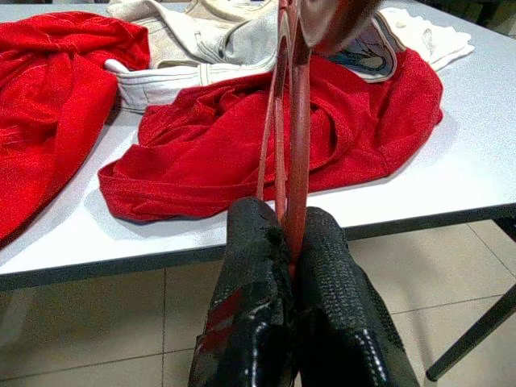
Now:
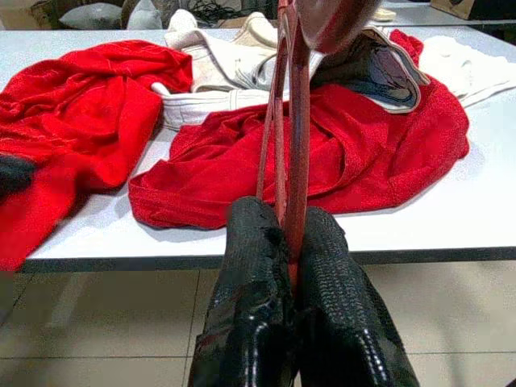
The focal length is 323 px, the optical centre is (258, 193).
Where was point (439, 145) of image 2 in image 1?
[421, 112]
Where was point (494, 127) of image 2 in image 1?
[458, 94]
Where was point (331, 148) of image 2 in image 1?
[319, 122]
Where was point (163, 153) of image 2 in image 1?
[128, 138]
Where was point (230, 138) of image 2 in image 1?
[208, 116]
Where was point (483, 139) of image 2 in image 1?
[452, 104]
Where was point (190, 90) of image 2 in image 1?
[150, 67]
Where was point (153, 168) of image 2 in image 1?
[125, 154]
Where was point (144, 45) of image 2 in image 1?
[89, 16]
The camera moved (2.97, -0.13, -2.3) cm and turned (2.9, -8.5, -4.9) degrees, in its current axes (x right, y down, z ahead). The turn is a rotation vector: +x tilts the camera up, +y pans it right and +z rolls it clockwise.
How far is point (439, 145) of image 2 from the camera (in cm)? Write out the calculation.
In image 1: (421, 112)
Lens distortion: small
Without the rotation = (421, 112) rotated by (-2.9, 8.5, 4.9) degrees = (491, 140)
Shift in x = 491 - 439 = 52 px
Pixels from centre = 491 - 258 = 233 px
Depth = (focal length · move right - pixels from centre · move ahead) / shift = (323 · 2.97 - 233 · (-2.3)) / 52 = (959.31 - (-535.9)) / 52 = 1495.21 / 52 = 28.8 cm
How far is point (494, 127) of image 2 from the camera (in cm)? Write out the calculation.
In image 1: (458, 94)
Lens distortion: small
Without the rotation = (458, 94) rotated by (-2.9, 8.5, 4.9) degrees = (536, 123)
Shift in x = 536 - 494 = 42 px
Pixels from centre = 536 - 258 = 278 px
Depth = (focal length · move right - pixels from centre · move ahead) / shift = (323 · 2.97 - 278 · (-2.3)) / 42 = (959.31 - (-639.4)) / 42 = 1598.71 / 42 = 38.1 cm
